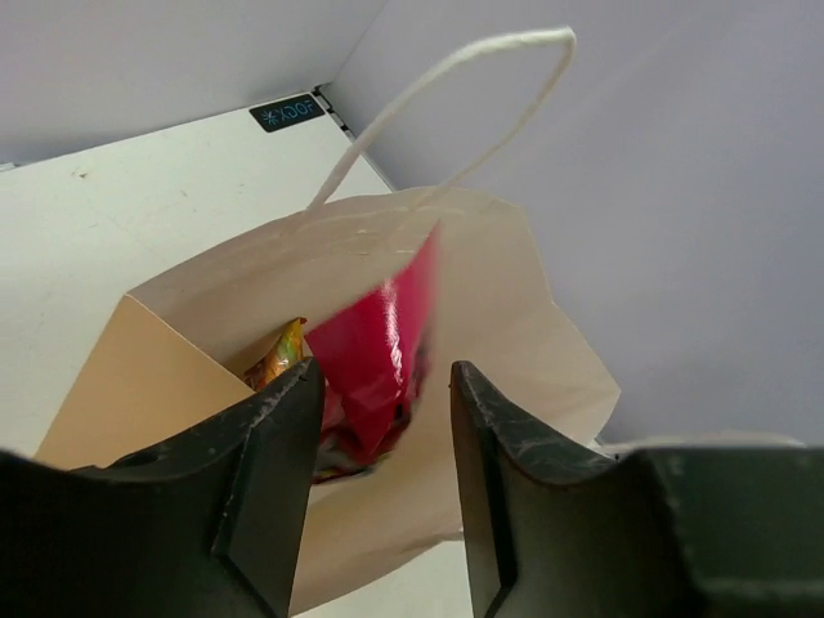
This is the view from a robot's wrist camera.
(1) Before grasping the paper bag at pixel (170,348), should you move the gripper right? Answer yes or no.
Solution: no
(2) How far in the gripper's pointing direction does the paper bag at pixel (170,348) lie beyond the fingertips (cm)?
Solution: roughly 1.3 cm
